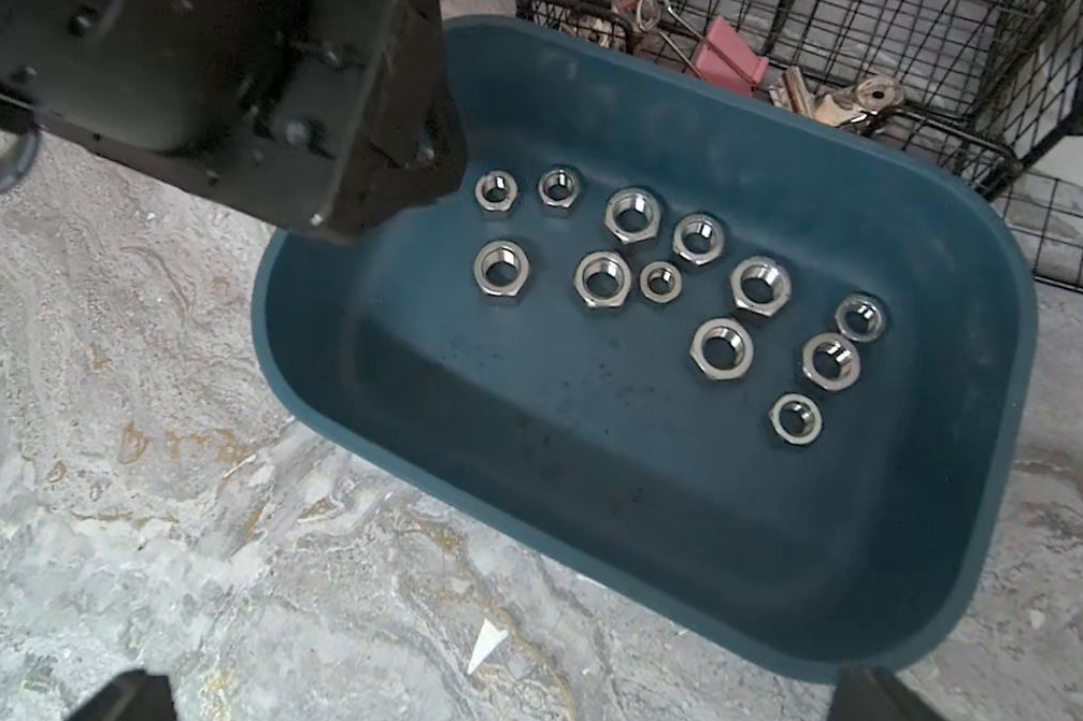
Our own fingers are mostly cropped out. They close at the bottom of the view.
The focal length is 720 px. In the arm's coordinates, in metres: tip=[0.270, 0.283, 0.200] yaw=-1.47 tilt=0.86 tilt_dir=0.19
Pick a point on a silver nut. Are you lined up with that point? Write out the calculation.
Silver nut: at (602, 275)
Where the gripper would land if lowered straight down: (567, 650)
Offset right in the picture ≈ 0.019 m
Offset up in the picture ≈ 0.140 m
Picture right, in the arm's axes = (cos(yaw), sin(yaw)) = (cos(-1.47), sin(-1.47)) = (0.101, -0.995)
Picture up, in the arm's axes = (-sin(yaw), cos(yaw)) = (0.995, 0.101)
Move = offset right × picture right + offset up × picture up = 0.019 × (0.101, -0.995) + 0.140 × (0.995, 0.101) = (0.141, -0.005) m
New position = tip + move = (0.270, 0.283) + (0.141, -0.005) = (0.411, 0.278) m
Distance to move = √(0.141² + (-0.005)²) = 0.141 m
Lined up (within 0.02 m)? 0.141 ≥ 0.02, so no
